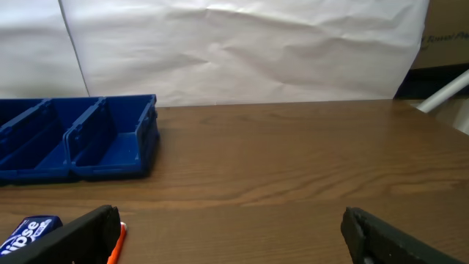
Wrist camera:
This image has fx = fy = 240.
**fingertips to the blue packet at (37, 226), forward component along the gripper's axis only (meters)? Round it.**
0.11 meters forward.

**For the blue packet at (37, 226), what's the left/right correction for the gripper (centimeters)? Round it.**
Looks like 22 centimeters to the left.

